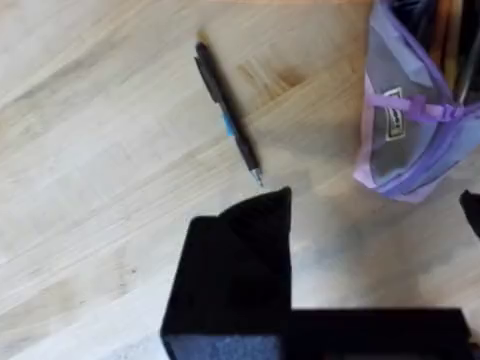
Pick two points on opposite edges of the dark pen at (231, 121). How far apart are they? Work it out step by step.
Real size ≈ 14.6 cm
Opposite edges: (197, 44), (259, 185)
Size in pixels = √((259 − 197)² + (185 − 44)²) = 154 px
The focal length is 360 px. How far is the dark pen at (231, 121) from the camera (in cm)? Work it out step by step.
Depth = focal length × real size / size in pixels = 360 × 14.6 / 154 = 34.1 cm
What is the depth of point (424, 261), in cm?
34.7
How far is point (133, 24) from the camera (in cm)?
35.9
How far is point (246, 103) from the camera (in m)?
0.354
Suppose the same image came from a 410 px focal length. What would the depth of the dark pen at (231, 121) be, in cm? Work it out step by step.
Depth = focal length × real size / size in pixels = 410 × 14.6 / 154 = 38.9 cm
